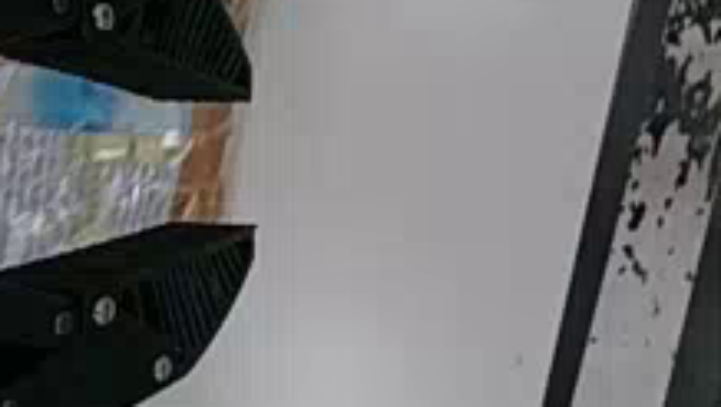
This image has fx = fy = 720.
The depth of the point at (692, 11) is 66in.
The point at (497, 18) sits 16in from the camera.
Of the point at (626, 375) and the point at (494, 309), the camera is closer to the point at (494, 309).
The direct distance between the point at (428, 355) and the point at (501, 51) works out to 7in.
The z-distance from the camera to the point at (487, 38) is 16in.
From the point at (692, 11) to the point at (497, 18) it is 60in.
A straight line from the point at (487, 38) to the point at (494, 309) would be 7in long.
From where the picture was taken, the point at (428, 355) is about 17in away.
